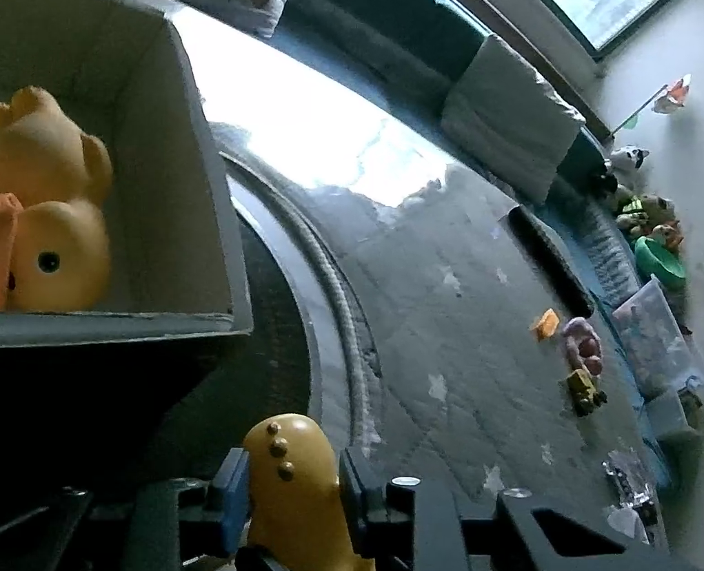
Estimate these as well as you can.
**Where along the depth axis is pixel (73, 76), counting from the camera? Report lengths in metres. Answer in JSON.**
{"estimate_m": 0.227}

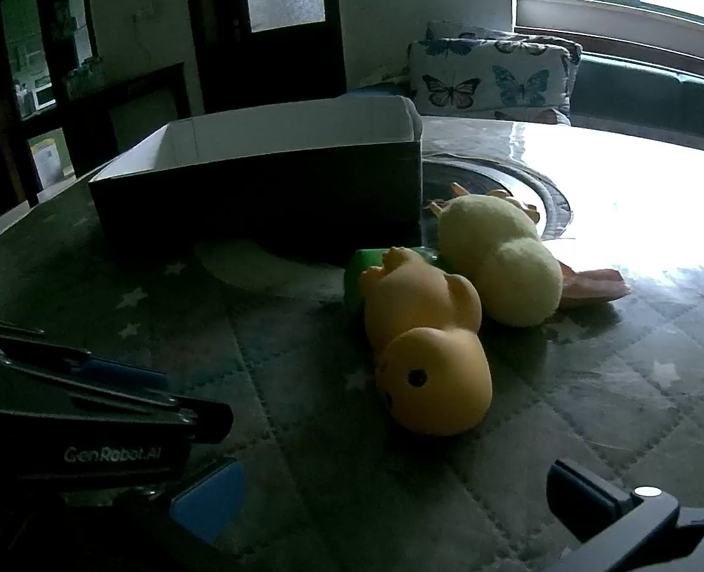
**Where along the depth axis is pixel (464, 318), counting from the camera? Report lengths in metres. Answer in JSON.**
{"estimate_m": 0.198}

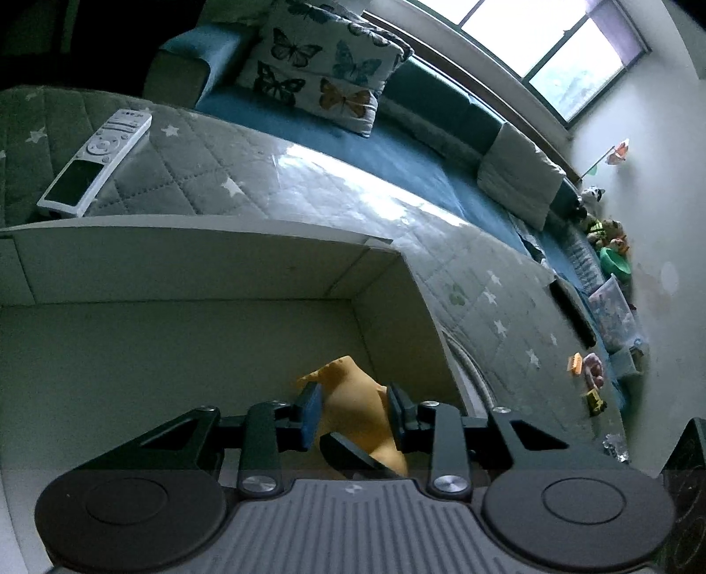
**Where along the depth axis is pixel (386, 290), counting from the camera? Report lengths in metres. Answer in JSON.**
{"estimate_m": 0.234}

